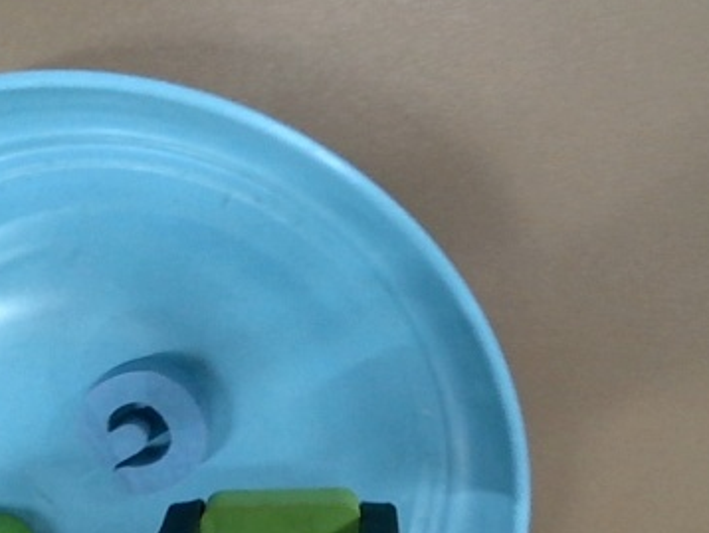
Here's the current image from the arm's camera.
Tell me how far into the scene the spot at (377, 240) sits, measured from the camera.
16.7 cm
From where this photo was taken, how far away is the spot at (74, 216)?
17.5 cm
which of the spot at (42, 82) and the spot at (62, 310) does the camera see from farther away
the spot at (62, 310)
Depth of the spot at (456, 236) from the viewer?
18.6 cm
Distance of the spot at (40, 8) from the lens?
16.9 cm
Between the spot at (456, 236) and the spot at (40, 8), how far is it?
10.9 cm
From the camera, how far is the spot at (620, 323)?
19.2 cm
